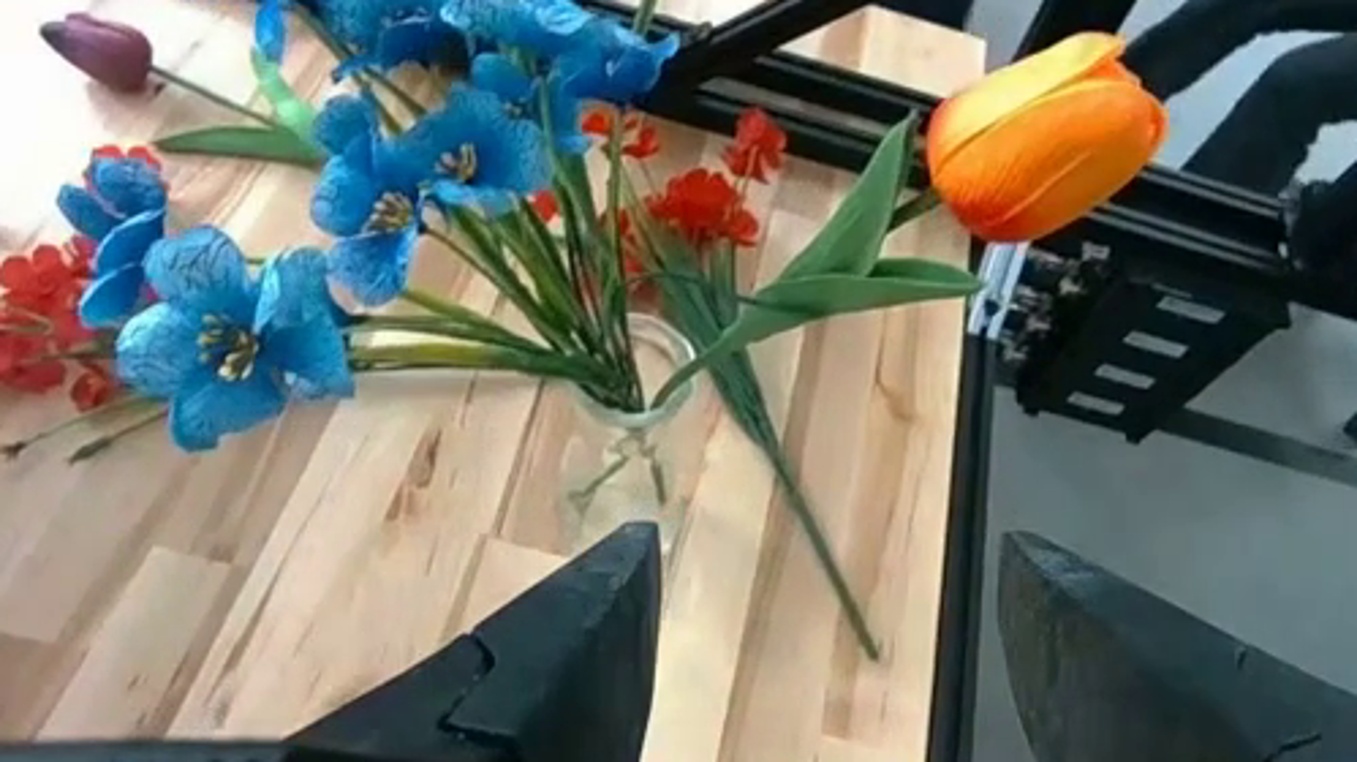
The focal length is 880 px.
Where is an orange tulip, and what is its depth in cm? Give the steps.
Position in the image: (1042, 145)
Edge pixels: (999, 69), (1087, 212)
Apparent size = √((1087 − 999)² + (212 − 69)²) = 168 px
Real size ≈ 3.4 cm
Depth = focal length × real size ÷ apparent size = 880 × 3.4 ÷ 168 = 17.8 cm
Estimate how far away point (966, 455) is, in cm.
48.9
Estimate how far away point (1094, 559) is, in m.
1.468
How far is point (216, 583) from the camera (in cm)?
38.0
